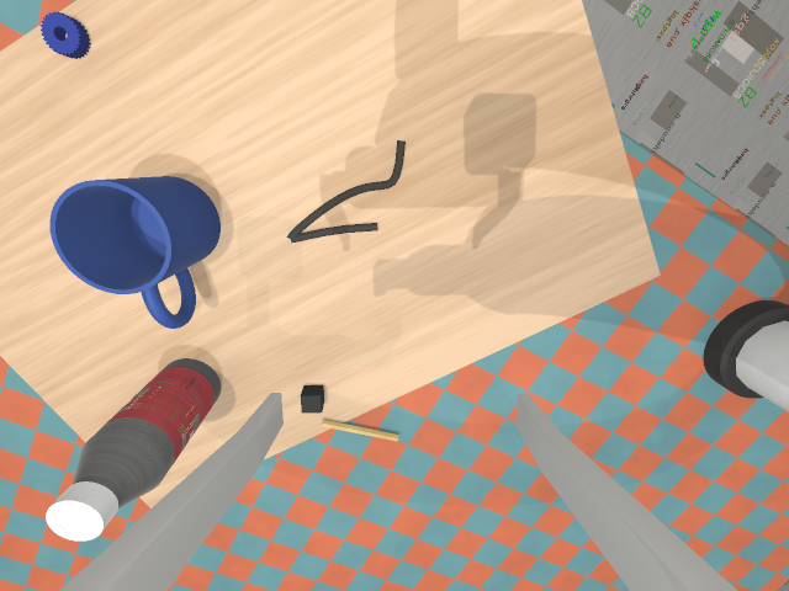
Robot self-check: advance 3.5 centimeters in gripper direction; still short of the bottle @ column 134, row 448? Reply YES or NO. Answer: YES.
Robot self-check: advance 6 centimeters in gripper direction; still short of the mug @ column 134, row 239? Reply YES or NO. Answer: YES.
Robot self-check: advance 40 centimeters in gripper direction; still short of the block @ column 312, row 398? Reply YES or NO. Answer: NO.
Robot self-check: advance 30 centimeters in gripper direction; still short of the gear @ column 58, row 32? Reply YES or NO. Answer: NO.
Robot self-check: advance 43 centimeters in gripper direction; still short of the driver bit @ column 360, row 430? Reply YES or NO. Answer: NO.
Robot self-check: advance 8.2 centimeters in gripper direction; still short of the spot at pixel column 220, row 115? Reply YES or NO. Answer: YES.
